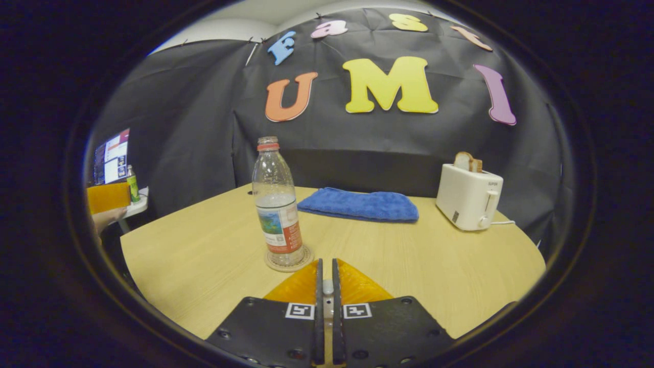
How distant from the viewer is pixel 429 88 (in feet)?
1.383

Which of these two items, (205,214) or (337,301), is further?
(205,214)

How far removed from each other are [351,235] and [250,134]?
0.942 m

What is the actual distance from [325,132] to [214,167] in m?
0.766

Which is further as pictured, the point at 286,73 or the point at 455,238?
the point at 286,73

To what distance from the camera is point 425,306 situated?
151 millimetres

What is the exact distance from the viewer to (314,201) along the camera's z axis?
52.7cm

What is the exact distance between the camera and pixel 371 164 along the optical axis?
0.680m

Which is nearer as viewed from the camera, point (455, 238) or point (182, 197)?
point (455, 238)

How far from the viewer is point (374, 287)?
0.092 metres

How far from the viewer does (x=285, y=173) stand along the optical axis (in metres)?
0.225

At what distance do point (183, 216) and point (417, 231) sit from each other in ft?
2.475

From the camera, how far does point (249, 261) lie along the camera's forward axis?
265 mm

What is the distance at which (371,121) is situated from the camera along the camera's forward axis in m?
0.610

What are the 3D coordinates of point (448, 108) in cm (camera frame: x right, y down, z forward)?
(47.1, -39.5, 41.8)

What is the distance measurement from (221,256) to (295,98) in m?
0.853

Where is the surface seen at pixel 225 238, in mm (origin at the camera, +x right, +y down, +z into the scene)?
(-237, 105, 340)
